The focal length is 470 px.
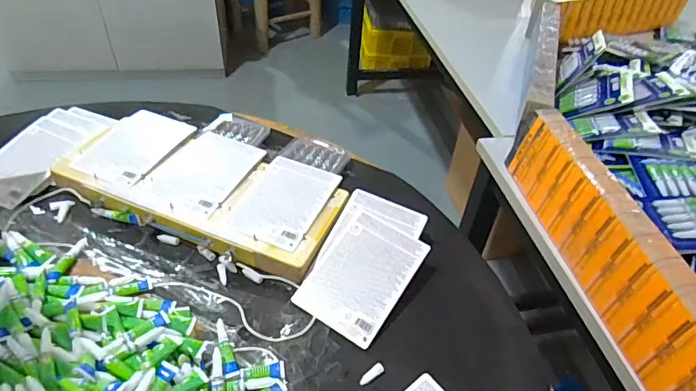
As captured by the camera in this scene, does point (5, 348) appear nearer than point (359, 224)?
Yes

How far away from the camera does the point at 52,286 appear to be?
0.581 m

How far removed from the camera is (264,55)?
273.9 cm

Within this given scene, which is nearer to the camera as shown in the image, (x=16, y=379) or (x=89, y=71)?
(x=16, y=379)

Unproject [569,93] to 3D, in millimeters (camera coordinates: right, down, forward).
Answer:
(439, -203, 938)

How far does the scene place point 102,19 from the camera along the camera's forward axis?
2221 millimetres

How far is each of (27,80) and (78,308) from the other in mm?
2330

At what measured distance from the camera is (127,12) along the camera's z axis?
221.4 centimetres

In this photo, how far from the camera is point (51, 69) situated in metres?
2.341

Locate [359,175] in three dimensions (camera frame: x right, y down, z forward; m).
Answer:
(0.020, -0.034, 0.818)

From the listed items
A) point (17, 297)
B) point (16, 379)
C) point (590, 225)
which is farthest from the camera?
point (590, 225)

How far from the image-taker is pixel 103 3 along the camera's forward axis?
2.166 m

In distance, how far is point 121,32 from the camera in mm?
2277

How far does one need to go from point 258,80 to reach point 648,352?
2321mm

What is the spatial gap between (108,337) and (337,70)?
236.5 centimetres

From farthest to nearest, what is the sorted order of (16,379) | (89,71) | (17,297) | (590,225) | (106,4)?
(89,71)
(106,4)
(590,225)
(17,297)
(16,379)

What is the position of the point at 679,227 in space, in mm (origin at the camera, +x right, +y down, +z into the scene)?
(456, 44, 650)

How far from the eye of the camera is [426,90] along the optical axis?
2.485 m

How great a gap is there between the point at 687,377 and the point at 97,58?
2.606 metres

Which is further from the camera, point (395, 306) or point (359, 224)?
point (359, 224)

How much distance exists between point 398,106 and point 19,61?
188.3 centimetres

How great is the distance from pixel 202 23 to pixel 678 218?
7.187 feet

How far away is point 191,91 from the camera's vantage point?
2455mm
